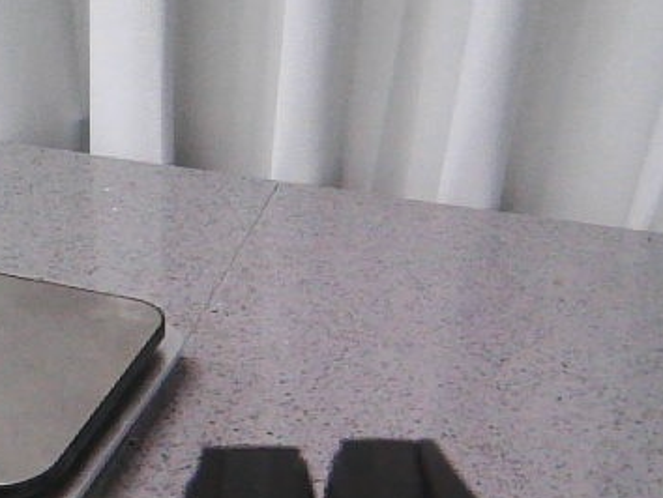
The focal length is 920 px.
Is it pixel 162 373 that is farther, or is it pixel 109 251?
pixel 109 251

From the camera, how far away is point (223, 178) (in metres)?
0.709

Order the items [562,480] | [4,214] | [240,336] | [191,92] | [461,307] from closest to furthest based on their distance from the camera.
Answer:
[562,480] → [240,336] → [461,307] → [4,214] → [191,92]

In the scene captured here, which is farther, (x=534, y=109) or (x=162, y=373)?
(x=534, y=109)

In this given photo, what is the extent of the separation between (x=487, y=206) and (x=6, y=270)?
0.359m

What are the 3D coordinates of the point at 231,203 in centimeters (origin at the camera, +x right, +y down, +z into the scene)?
(-7.3, -3.3, 67.0)

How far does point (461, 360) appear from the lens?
50.4cm

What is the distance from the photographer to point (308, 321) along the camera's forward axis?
1.723ft

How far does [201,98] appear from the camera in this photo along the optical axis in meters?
0.725

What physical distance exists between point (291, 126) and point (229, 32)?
86 mm

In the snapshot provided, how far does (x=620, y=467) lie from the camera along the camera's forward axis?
43.5cm

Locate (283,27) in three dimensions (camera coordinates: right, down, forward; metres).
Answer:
(-0.035, -0.161, 0.673)

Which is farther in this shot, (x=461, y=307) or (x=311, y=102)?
(x=311, y=102)

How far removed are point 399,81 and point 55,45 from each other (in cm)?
27.4

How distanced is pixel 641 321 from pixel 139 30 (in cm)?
40.6

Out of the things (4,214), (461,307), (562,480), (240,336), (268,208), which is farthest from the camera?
(268,208)

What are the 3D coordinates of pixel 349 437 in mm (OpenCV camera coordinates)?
(8, 88, 429)

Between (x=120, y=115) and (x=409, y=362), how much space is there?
1.135ft

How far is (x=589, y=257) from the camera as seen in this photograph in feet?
2.107

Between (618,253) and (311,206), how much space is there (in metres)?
0.219

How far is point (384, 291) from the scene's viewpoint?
1.860 feet

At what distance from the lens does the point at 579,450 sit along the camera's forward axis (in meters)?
0.442

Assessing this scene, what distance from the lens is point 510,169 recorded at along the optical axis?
714mm
